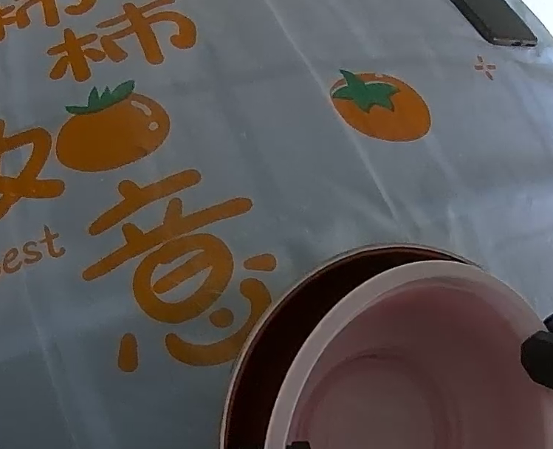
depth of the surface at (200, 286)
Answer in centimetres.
18.8 cm or so.
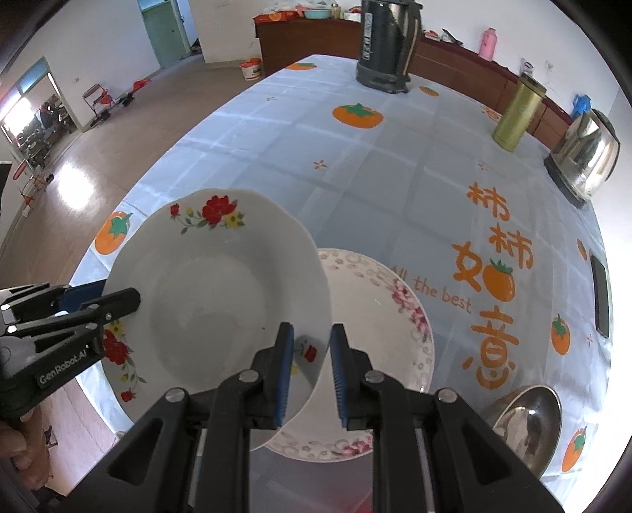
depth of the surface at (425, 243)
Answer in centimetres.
25.0 cm or so.
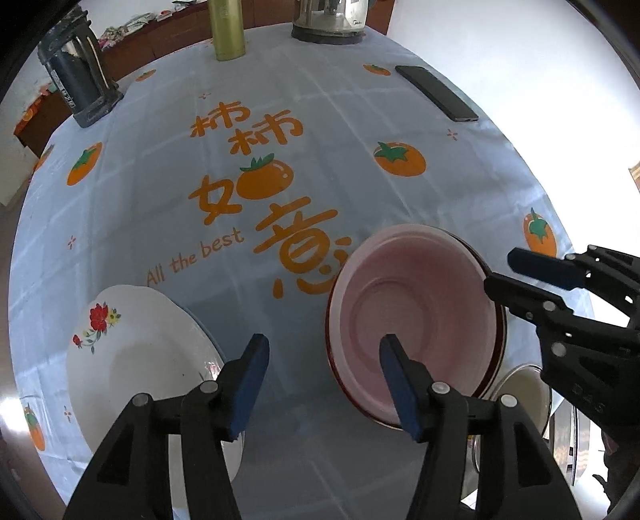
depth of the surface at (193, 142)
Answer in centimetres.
23.4 cm or so.
